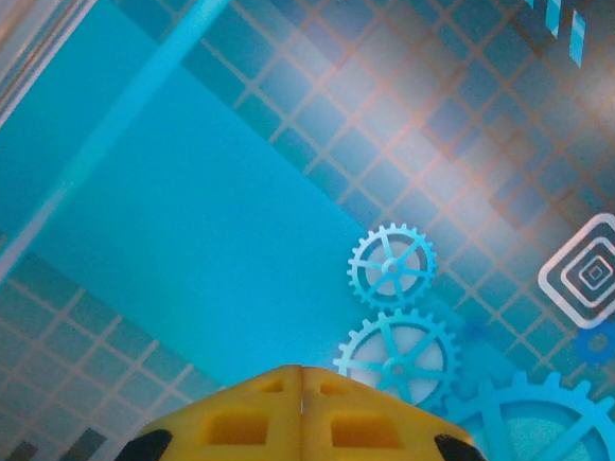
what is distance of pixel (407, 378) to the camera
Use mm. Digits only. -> 393
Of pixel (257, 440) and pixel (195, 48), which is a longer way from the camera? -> pixel (195, 48)
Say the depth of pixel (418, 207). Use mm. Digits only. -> 356
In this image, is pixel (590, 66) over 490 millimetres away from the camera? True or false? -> false
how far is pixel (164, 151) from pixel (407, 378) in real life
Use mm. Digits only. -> 299
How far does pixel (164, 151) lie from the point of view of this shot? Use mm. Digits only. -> 318
